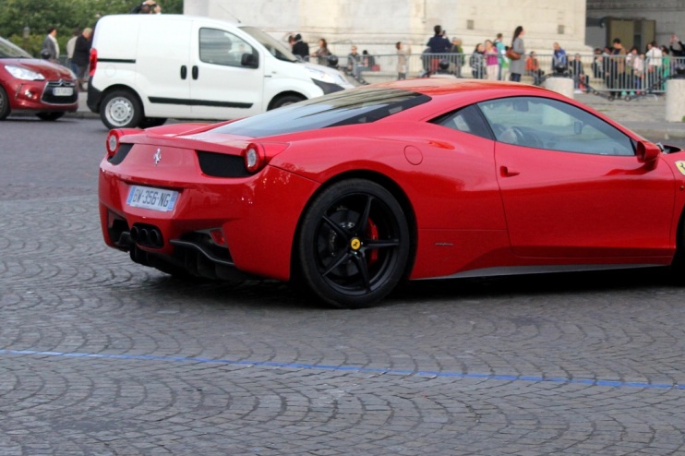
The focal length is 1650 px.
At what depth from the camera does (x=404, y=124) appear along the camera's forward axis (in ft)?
26.6

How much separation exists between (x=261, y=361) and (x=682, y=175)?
309 centimetres

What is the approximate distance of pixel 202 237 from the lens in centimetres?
777

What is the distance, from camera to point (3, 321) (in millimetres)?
7364

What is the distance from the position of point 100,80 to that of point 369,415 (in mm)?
16899

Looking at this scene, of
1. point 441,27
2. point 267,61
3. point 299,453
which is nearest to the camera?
point 299,453

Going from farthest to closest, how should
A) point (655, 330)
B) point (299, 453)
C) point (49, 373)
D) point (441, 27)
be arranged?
point (441, 27), point (655, 330), point (49, 373), point (299, 453)

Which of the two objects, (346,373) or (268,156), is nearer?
(346,373)

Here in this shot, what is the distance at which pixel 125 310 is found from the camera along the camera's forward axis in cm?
778

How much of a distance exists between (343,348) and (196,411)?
1300mm

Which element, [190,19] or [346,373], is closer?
[346,373]

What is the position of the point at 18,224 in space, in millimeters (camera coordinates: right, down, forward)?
(-2114, -22, 10831)

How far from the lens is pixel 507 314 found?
25.8 feet

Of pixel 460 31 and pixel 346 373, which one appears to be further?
pixel 460 31

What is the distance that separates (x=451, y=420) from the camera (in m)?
5.64

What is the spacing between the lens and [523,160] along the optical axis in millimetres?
8274

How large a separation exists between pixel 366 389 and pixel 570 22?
90.8 feet

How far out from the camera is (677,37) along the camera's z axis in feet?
129

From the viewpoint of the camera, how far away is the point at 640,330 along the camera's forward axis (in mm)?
7498

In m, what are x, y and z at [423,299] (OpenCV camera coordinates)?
(0.40, 0.36, 8.26)

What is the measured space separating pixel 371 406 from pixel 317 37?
2681cm

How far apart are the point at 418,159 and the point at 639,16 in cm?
3443

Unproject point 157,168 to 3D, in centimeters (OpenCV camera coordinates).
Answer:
(-89, -29, 799)
